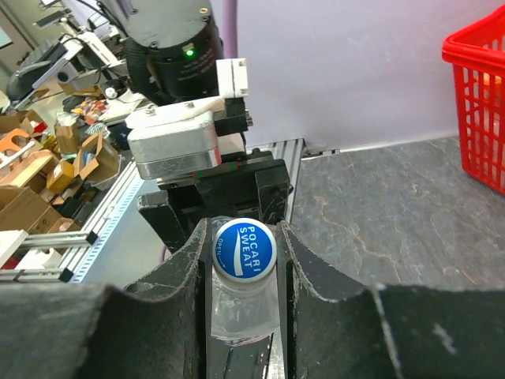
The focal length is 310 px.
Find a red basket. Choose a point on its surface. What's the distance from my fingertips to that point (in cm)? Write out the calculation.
Where the fingertips would meet: at (246, 227), depth ≈ 14.9 cm
Red basket: at (474, 50), depth ≈ 37.1 cm
Forward = object depth - fingertip depth = 37.1 - 14.9 = 22.2 cm
Right of the fingertips ≈ 27.3 cm
Down from the fingertips ≈ -18.7 cm
Distance = √(forward² + right² + down²) = √(22.2² + 27.3² + (-18.7)²) = 39.8 cm
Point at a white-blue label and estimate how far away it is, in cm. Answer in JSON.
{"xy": [233, 238], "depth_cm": 12.0}
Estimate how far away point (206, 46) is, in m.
0.20
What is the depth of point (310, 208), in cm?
61.1
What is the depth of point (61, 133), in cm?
281.7
